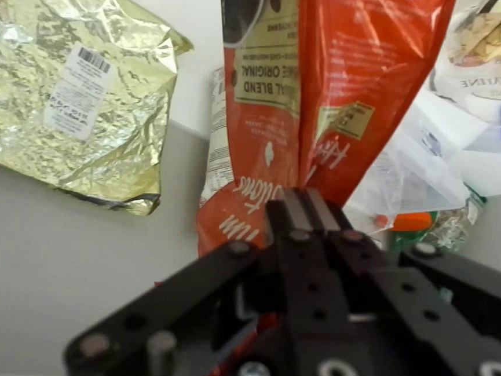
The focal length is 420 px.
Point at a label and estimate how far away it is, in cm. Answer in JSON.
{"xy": [77, 93], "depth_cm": 50.9}
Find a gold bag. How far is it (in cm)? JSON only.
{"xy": [16, 87], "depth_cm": 46.4}
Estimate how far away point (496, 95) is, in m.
0.489
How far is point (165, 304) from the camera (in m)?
0.096
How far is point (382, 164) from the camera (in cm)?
61.1
